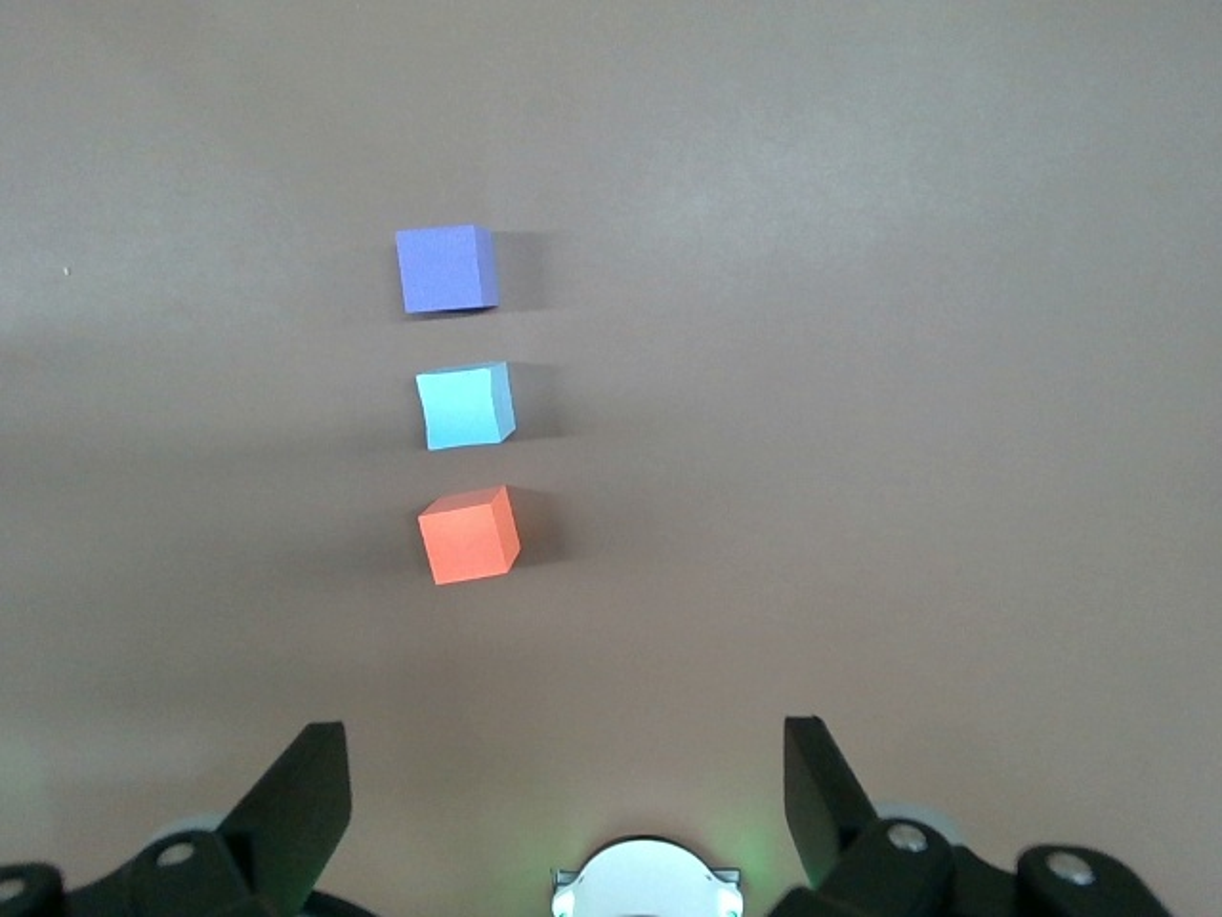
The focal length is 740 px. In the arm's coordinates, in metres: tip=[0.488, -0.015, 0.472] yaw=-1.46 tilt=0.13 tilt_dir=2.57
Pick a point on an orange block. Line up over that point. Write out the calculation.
Orange block: pixel (468, 530)
Going straight down, the gripper lands at: (642, 411)
Error right in the image ≈ -0.138 m
Error up in the image ≈ -0.086 m
Image right, in the arm's axes = (cos(yaw), sin(yaw)) = (cos(-1.46), sin(-1.46)) = (0.111, -0.994)
Image up, in the arm's axes = (-sin(yaw), cos(yaw)) = (0.994, 0.111)
Move = error right × image right + error up × image up = -0.138 × (0.111, -0.994) + (-0.086) × (0.994, 0.111) = (-0.101, 0.128) m
New position = tip + move = (0.488, -0.015) + (-0.101, 0.128) = (0.387, 0.113) m
Length of the move = √((-0.101)² + 0.128²) = 0.163 m
Lined up before moving (within 0.02 m)? 0.163 ≥ 0.02, so no
